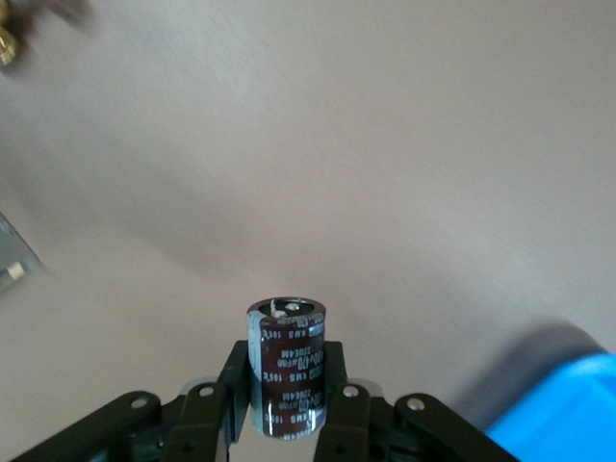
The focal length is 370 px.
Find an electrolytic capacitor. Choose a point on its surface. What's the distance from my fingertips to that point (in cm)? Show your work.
Where the fingertips would meet: pixel (287, 376), depth ~ 16.4 cm
Electrolytic capacitor: pixel (285, 367), depth ~ 13.2 cm
Forward = object depth - fingertip depth = 13.2 - 16.4 = -3.2 cm
Right of the fingertips ~ 0.1 cm
Down from the fingertips ~ -1.5 cm
Straight-line distance = sqrt(forward**2 + right**2 + down**2) = sqrt((-3.2)**2 + 0.1**2 + (-1.5)**2) = 3.5 cm
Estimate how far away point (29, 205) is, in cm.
25.0
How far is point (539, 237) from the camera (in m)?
0.255
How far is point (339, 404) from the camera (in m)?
0.111
